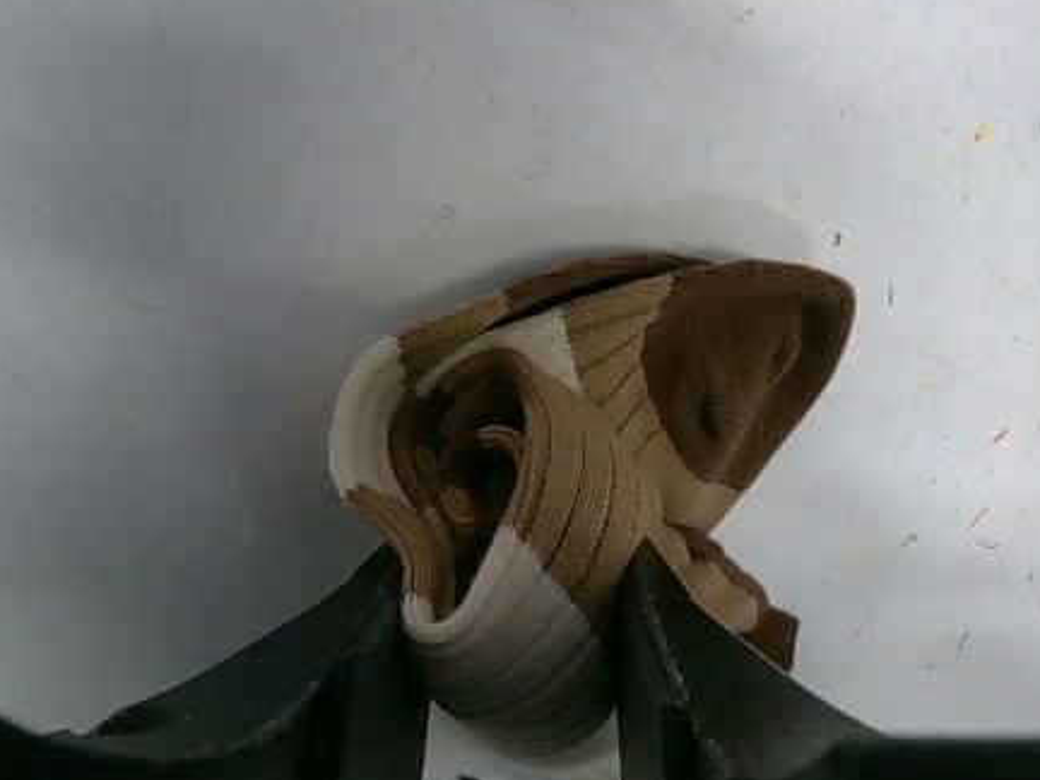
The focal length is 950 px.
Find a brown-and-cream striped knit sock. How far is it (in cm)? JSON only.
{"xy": [588, 412], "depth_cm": 14.0}
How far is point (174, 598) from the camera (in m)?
0.143
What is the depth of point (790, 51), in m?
0.163
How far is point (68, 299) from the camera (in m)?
0.117
